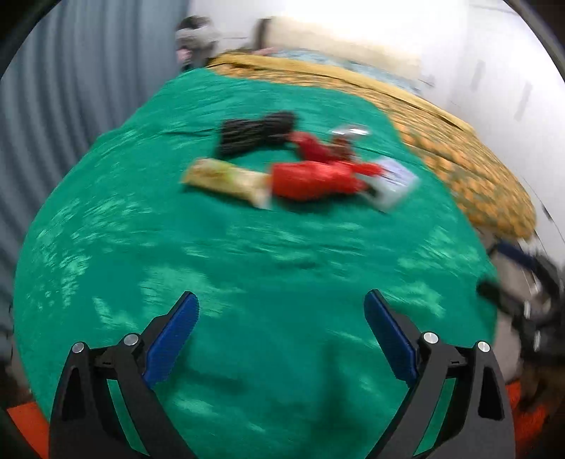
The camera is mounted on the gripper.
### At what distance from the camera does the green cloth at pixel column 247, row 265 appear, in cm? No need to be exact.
17 centimeters

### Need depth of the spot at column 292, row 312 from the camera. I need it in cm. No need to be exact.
15 centimeters

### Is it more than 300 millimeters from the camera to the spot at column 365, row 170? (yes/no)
no

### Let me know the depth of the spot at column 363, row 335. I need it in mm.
139 millimeters

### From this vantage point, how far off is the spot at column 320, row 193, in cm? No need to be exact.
21 centimeters

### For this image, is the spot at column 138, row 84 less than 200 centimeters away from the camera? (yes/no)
yes

